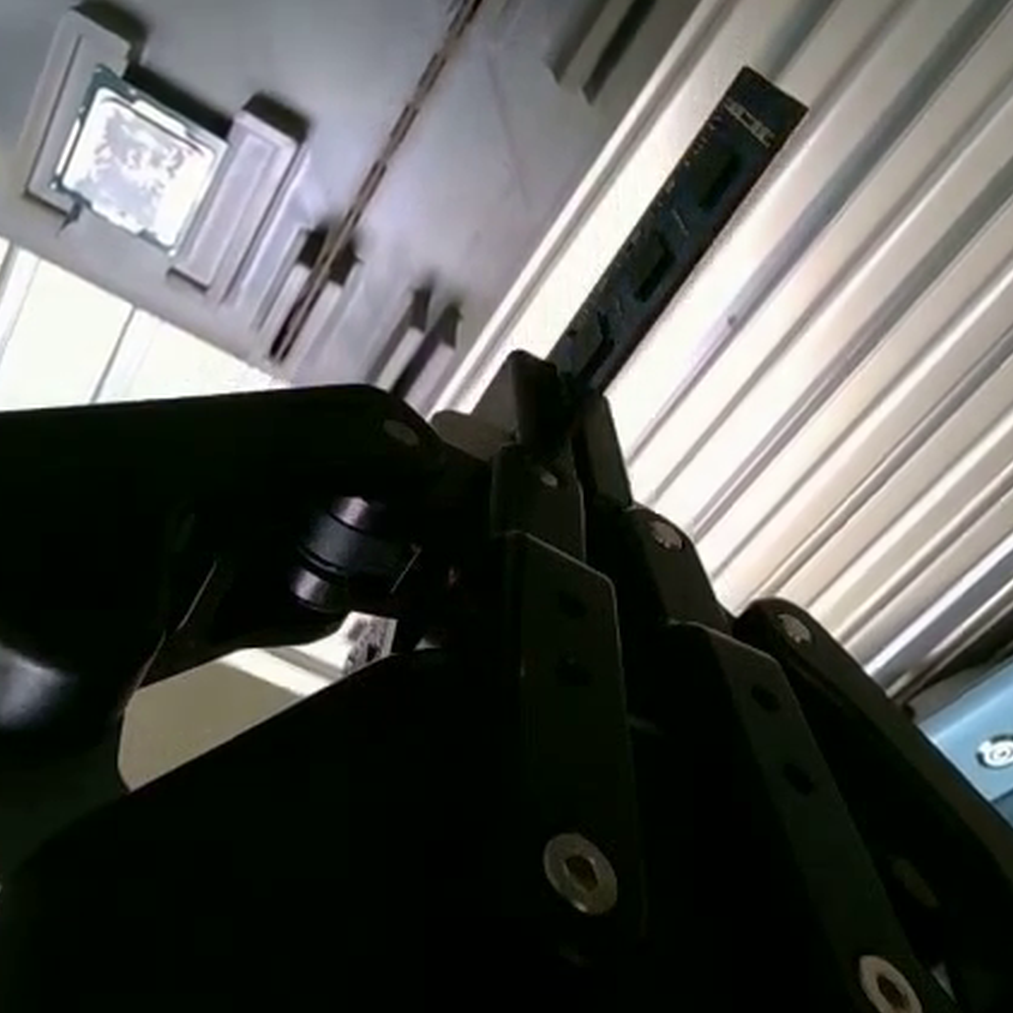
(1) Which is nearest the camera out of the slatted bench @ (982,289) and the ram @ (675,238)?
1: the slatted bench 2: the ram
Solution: 2: the ram
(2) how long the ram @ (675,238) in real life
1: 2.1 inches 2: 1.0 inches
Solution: 1: 2.1 inches
